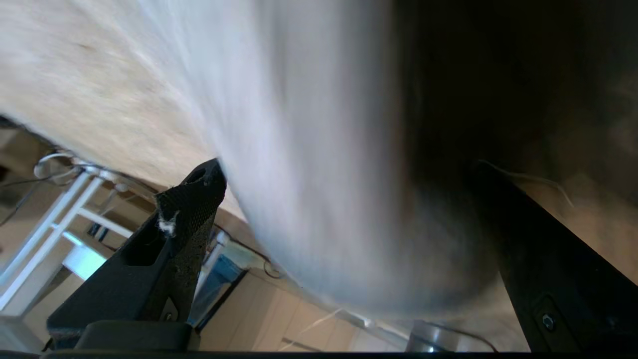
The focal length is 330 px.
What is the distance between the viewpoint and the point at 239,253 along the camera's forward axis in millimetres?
1467
